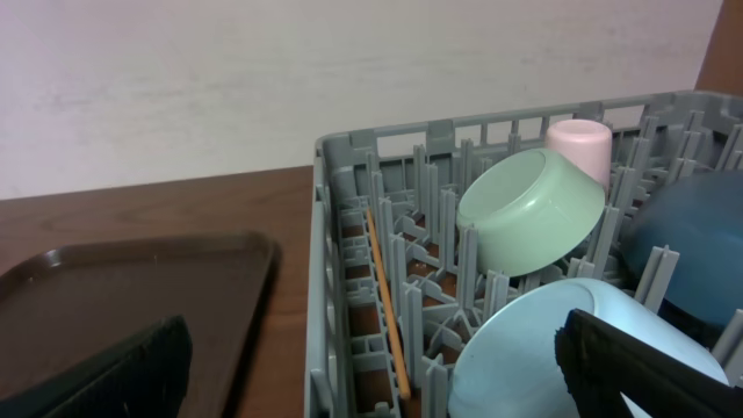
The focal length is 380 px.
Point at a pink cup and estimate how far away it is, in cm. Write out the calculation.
Position in the image: (578, 137)
Opposite edges: (556, 122), (610, 162)
Span in the image = √((610 − 556)² + (162 − 122)²) = 67 px
Physical span ≈ 6.3 cm
Distance = focal length × physical span / span in the image = 380 × 6.3 / 67 = 35.7 cm
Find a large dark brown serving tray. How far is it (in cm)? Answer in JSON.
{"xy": [88, 292], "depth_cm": 40.7}
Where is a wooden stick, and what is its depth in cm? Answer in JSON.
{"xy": [403, 383], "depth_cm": 25.2}
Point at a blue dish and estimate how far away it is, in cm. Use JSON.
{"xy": [687, 220], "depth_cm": 24.7}
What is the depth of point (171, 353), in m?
0.088
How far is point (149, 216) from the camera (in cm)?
55.5
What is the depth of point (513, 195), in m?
0.287
